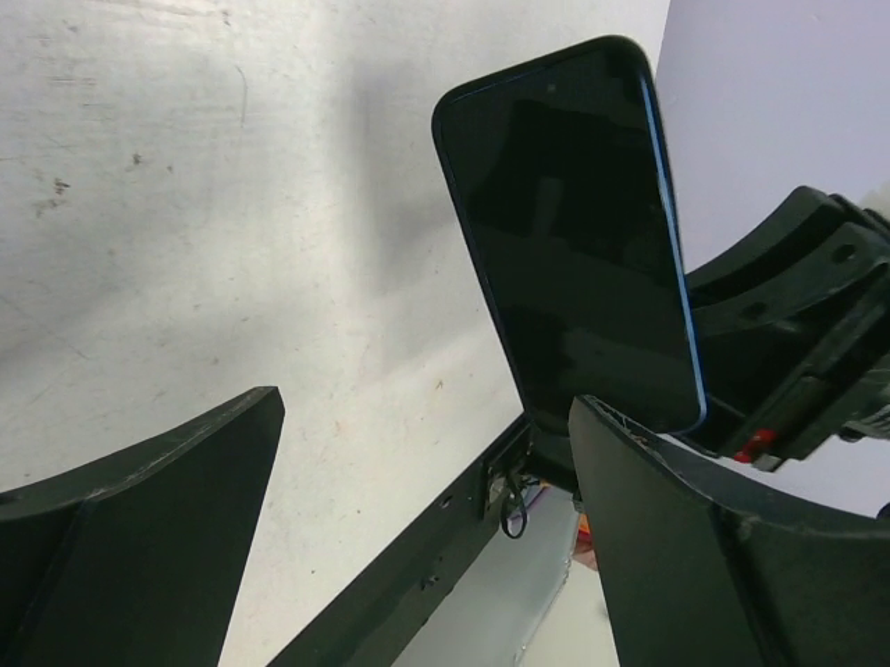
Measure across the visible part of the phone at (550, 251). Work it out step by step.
Real span ~ 7.3 cm
Opposite edges: (474, 267), (676, 227)
Span in pixels = sqrt((676 - 474)**2 + (267 - 227)**2) = 206 px
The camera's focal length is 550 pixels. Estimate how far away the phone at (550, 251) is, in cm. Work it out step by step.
Depth = focal length * real span / span in pixels = 550 * 7.3 / 206 = 19.5 cm
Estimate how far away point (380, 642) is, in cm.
40.7
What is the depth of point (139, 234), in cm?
17.3
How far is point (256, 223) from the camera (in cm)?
21.0
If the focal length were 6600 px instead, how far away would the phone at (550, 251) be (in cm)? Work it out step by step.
Depth = focal length * real span / span in pixels = 6600 * 7.3 / 206 = 233.9 cm
